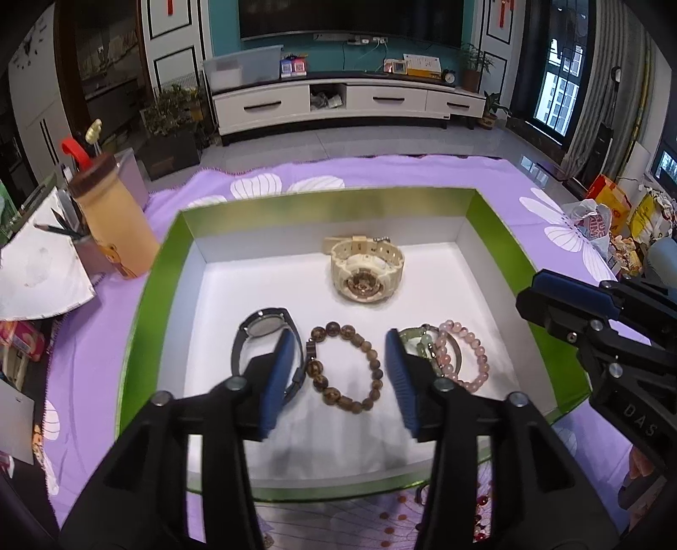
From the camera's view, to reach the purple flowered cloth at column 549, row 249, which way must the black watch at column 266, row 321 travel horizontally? right
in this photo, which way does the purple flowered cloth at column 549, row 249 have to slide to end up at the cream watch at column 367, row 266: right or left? left
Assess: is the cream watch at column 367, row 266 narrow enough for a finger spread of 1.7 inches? no
